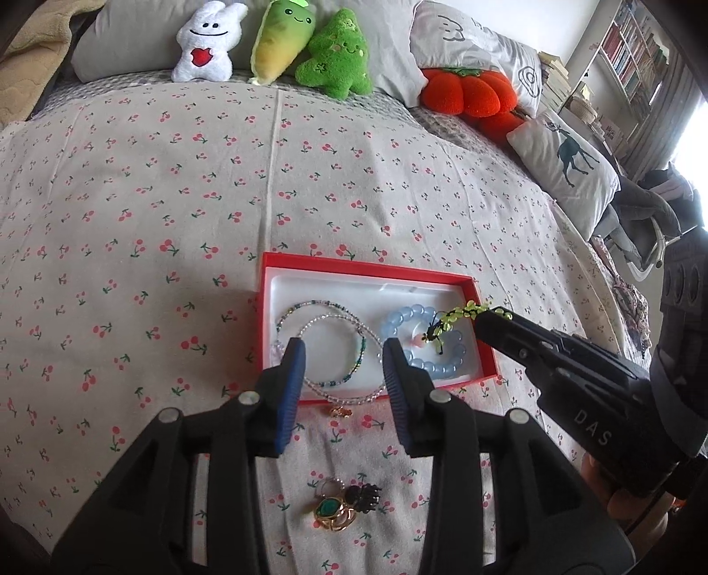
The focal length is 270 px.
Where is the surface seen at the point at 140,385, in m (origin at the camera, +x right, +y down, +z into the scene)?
(-0.134, 0.071, 0.133)

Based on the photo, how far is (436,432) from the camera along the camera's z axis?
64mm

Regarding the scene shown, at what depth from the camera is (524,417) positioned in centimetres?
6.1

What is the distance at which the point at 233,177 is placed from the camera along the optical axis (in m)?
0.256

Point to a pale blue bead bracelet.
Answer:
(448,366)

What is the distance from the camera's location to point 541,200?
0.471m

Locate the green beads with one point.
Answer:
[460, 315]

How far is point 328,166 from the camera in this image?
300mm

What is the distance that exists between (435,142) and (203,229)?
15.90 inches

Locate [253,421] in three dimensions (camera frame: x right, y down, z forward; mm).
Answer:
(-26, 41, 68)

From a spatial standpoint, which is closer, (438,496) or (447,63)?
(438,496)

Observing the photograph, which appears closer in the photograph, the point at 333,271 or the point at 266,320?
the point at 266,320

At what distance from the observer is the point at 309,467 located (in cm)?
15.1

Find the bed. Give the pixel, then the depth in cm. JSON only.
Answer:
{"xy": [177, 198], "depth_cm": 22.0}

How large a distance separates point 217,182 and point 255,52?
0.311 m

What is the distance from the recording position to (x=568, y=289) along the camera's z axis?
0.399m

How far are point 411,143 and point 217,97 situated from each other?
286 mm

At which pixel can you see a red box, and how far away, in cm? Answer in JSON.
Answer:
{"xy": [367, 267], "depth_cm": 19.3}

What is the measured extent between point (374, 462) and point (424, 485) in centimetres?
5.1

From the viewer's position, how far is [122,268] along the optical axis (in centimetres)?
16.8

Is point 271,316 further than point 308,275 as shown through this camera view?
No
